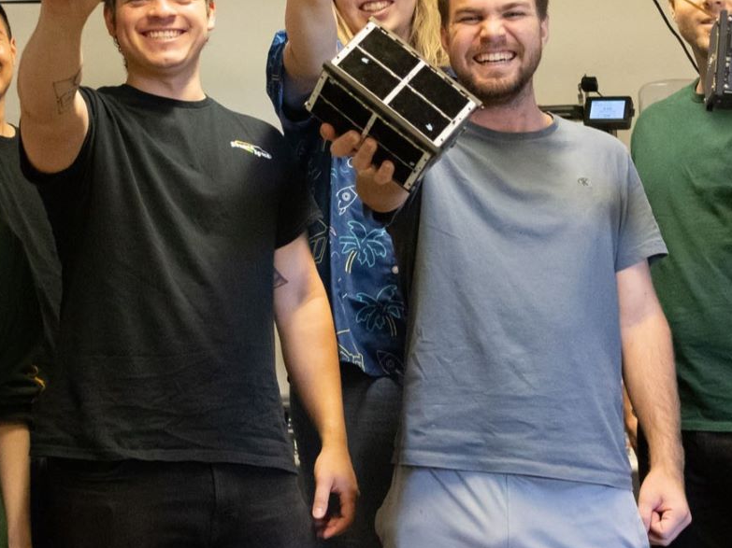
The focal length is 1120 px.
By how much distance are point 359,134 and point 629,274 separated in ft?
1.92

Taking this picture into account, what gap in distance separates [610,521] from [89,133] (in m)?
0.95

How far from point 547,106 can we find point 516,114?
117 cm

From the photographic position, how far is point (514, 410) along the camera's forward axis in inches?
65.8

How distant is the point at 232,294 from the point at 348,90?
1.19 ft

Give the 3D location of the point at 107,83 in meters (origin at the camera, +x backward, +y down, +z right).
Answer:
(-3.90, -0.68, -0.92)

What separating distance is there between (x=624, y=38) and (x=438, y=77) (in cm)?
247

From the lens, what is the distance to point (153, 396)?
5.19 ft

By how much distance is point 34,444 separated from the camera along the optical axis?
1.59m

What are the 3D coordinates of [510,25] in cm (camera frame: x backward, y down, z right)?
(-182, -41, 24)

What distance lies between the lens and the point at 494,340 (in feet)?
5.60

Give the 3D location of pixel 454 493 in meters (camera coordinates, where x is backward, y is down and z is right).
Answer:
(-1.66, 0.32, 0.13)

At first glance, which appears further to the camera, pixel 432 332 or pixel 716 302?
pixel 716 302

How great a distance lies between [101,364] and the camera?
1592 mm

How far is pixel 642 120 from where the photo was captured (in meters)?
2.33

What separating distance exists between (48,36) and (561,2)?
2679 millimetres

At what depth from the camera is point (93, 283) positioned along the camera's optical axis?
162 cm

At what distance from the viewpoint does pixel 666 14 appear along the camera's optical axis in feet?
12.6

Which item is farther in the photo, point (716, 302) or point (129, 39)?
point (716, 302)

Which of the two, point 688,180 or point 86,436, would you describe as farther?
point 688,180

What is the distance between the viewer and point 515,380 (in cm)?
169
